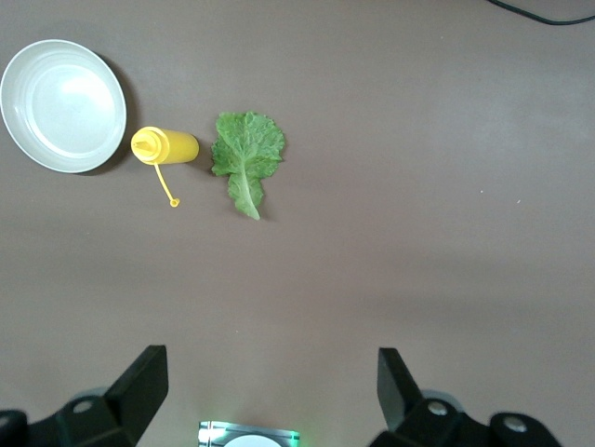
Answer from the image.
How far back from the lens is the spot at (x=29, y=49)? Measure in inches. No need to be exact. Digits only.
22
How far away from the viewer does the spot at (x=350, y=284) sit? Measure in inches. No need to be exact. Digits only.
25
Along the viewing direction, how far away is the spot at (x=284, y=88)? Measure in inches. No need to be exact. Digits only.
22
For the log: distance between the spot at (x=496, y=204) and the spot at (x=350, y=284)? Measure in inches. No need to be exact. Digits only.
11
From where this photo was taken, how far away is the spot at (x=29, y=153)? Measure in inches. No need to be exact. Digits only.
23
Need depth of the spot at (x=302, y=240) from the camera. Measure in inches. No need to be exact. Digits only.
24
How far does the camera sit from the spot at (x=401, y=74)? Measure in inches. No need to be exact. Digits only.
22
